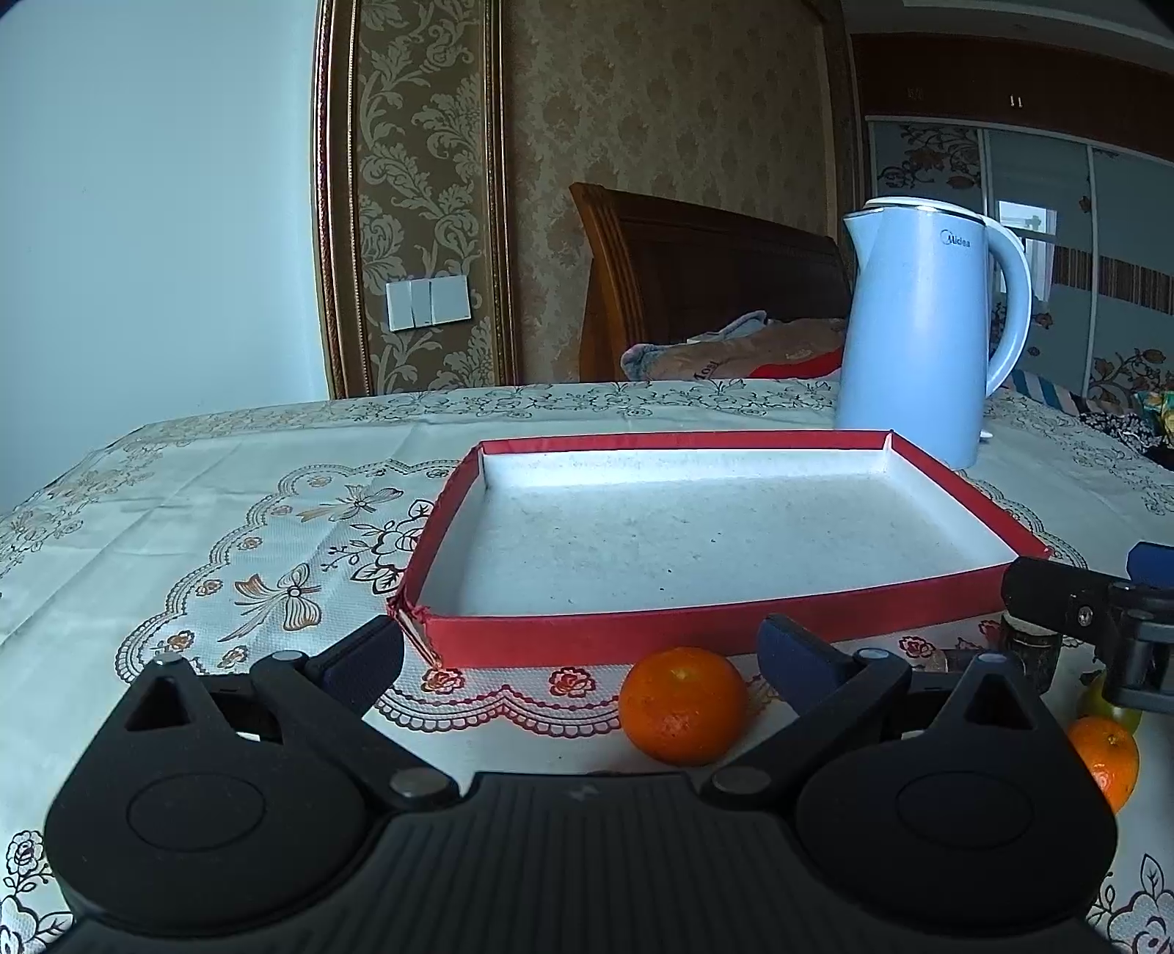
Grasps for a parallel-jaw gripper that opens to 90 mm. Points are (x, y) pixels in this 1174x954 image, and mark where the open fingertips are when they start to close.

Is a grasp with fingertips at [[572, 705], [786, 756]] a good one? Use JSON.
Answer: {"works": true}

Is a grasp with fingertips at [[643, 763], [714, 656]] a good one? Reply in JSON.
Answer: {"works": false, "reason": "blocked"}

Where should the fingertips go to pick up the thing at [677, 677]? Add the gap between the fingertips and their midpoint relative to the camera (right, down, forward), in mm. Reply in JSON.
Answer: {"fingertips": [[579, 713], [783, 723]], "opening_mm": 73, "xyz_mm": [35, 81, 178]}

